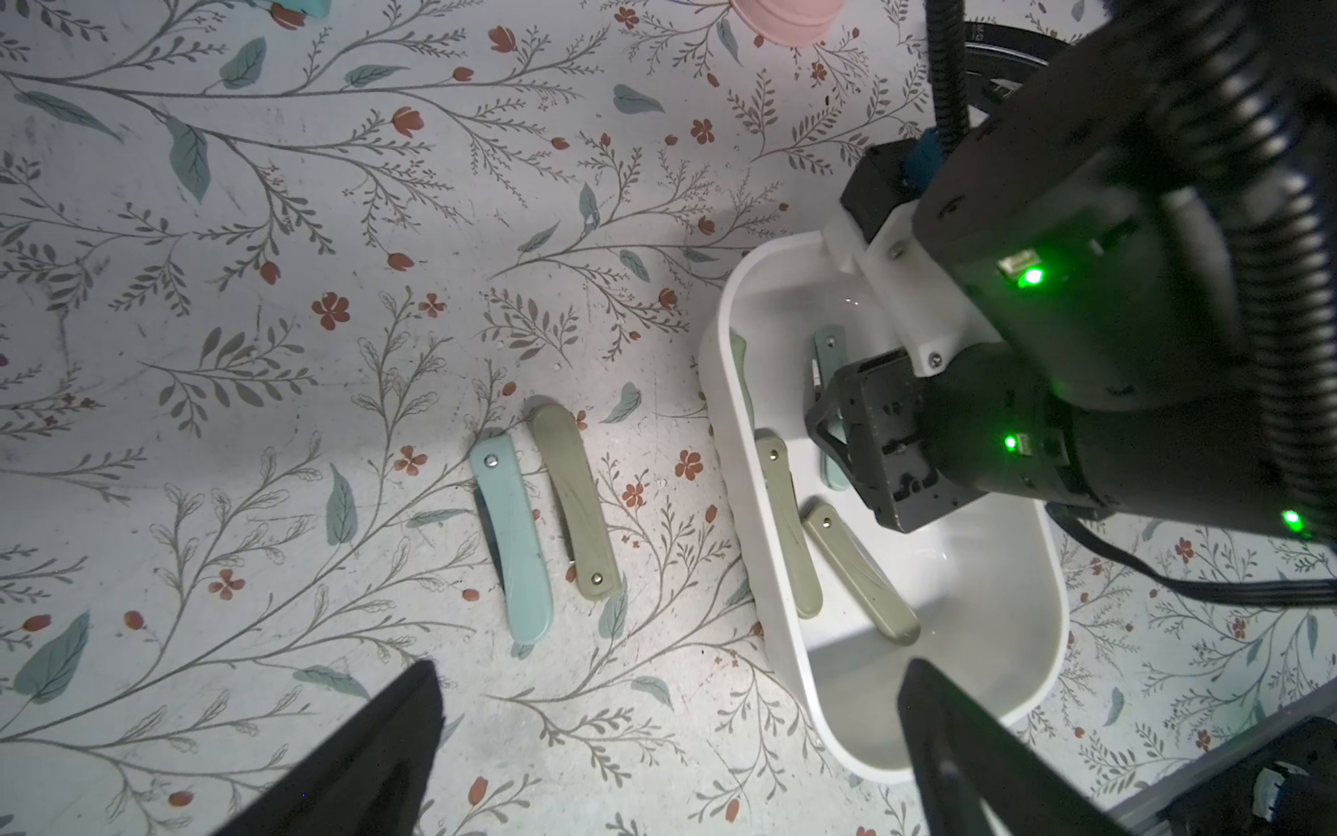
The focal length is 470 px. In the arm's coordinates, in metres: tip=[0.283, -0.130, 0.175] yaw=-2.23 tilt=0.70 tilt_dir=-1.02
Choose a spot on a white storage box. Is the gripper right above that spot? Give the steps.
White storage box: at (972, 570)
Going straight down, the gripper lands at: (584, 576)
Offset right in the image: about 0.241 m
Offset up in the image: about -0.006 m
Image right, in the arm's axes = (cos(yaw), sin(yaw)) = (cos(-2.23), sin(-2.23)) = (-0.612, -0.790)
Image up, in the arm's axes = (-sin(yaw), cos(yaw)) = (0.790, -0.612)
Move = offset right * image right + offset up * image up = 0.241 * (-0.612, -0.790) + (-0.006) * (0.790, -0.612) = (-0.152, -0.187) m
New position = tip + move = (0.283, -0.130) + (-0.152, -0.187) = (0.131, -0.317) m
Length of the move = sqrt((-0.152)^2 + (-0.187)^2) = 0.241 m
Lined up (within 0.02 m)? 0.241 >= 0.02, so no
